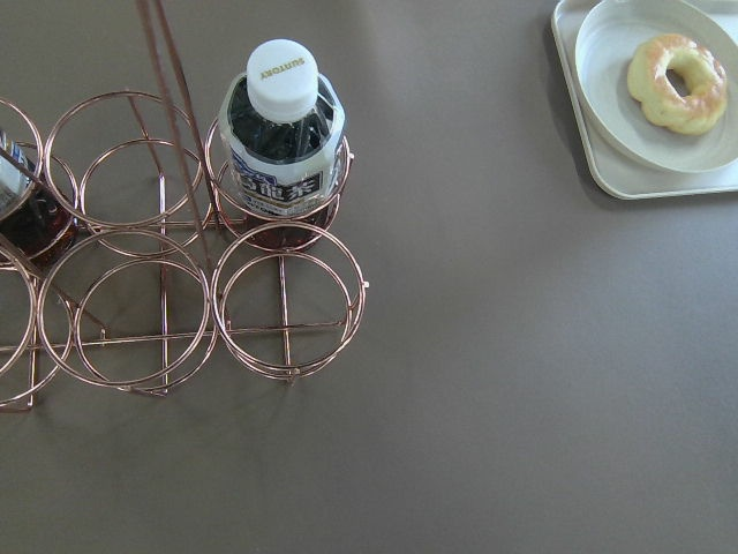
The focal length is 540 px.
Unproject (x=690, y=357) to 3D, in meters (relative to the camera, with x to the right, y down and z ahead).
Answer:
(0.281, 0.067, 0.468)

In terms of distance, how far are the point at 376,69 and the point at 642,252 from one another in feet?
0.963

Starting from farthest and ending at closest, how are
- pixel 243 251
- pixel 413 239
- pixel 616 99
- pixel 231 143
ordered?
1. pixel 616 99
2. pixel 413 239
3. pixel 243 251
4. pixel 231 143

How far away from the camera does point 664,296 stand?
0.480m

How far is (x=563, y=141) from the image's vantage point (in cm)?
50.3

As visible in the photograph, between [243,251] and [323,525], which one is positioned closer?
[323,525]

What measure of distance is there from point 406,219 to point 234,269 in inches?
5.80

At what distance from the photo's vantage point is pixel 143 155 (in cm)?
42.8

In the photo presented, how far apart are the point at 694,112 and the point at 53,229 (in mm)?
544

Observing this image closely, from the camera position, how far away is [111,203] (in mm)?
413

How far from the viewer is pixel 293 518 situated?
0.378 metres

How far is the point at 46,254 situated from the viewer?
0.365 m

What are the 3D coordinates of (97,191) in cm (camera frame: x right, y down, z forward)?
(-21.0, -6.9, 41.4)

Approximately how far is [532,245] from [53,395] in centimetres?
39.0

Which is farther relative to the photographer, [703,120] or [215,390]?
[703,120]

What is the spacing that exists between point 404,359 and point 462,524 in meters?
0.128

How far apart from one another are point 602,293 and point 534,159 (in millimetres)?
135

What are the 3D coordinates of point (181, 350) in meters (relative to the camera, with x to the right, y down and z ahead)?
(-0.138, 0.052, 0.395)

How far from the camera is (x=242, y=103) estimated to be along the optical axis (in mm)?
250

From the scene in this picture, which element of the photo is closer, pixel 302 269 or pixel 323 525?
pixel 323 525

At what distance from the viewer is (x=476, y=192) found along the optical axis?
0.473 meters

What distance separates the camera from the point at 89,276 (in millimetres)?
397

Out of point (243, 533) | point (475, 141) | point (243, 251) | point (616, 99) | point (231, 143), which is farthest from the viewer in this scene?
point (616, 99)
